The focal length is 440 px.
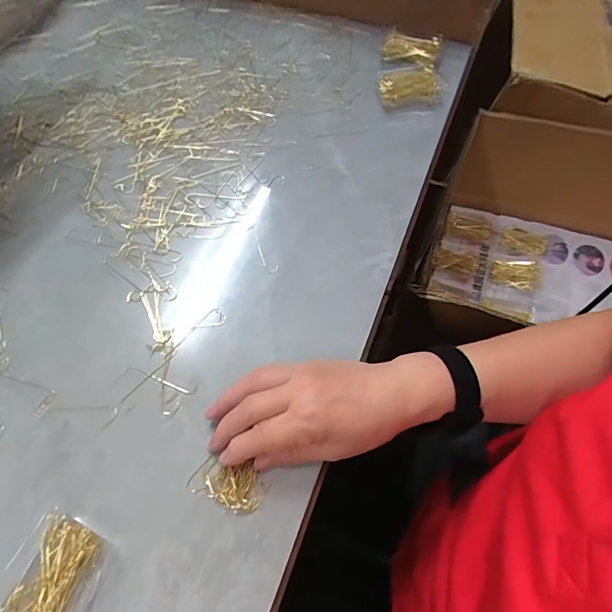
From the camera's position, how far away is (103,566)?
304 millimetres

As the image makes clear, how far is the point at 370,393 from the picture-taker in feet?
1.05

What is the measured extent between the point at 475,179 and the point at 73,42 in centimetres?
62.5

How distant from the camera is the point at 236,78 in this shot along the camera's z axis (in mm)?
568

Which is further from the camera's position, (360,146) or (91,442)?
(360,146)

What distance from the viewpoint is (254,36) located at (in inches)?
24.29

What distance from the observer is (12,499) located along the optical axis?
32.5 cm

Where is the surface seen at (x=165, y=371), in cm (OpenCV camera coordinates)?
(-11.8, 5.5, 37.3)

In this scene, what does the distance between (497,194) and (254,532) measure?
0.65m

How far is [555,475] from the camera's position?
245 millimetres

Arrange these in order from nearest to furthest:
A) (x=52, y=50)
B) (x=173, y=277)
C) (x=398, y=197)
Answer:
(x=173, y=277)
(x=398, y=197)
(x=52, y=50)

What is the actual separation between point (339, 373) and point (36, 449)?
0.24 m

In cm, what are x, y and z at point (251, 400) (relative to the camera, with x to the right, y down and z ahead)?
(-3.9, 6.8, 32.0)

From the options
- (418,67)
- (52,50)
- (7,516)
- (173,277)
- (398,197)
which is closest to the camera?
(7,516)

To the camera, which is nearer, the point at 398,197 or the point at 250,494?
the point at 250,494

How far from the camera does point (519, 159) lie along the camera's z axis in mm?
668

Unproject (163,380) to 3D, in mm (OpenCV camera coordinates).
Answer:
(-118, 62, 368)

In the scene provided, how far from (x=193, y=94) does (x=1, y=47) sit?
0.998 feet

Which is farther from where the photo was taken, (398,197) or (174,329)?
(398,197)

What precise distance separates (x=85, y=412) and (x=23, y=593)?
12.2cm

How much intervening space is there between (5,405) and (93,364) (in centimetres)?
7.2

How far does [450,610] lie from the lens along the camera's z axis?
0.31 meters

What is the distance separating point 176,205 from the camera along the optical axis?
45.9 cm
